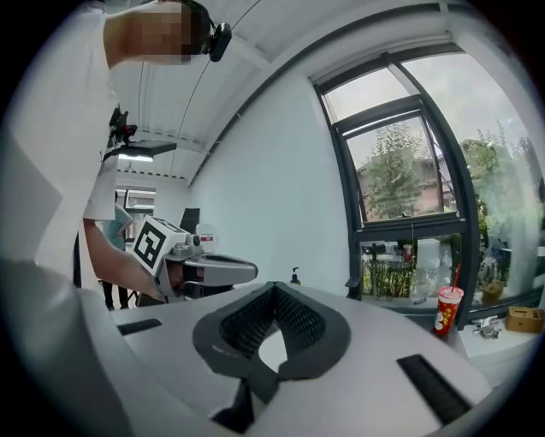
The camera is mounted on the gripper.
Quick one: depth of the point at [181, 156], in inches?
90.6 inches
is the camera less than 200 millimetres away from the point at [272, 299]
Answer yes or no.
yes
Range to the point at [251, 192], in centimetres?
121.9 centimetres
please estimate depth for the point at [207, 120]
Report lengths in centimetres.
159.5 centimetres
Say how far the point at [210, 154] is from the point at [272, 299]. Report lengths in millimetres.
2730 millimetres
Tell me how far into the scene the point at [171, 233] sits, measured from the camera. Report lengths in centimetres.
15.5 centimetres
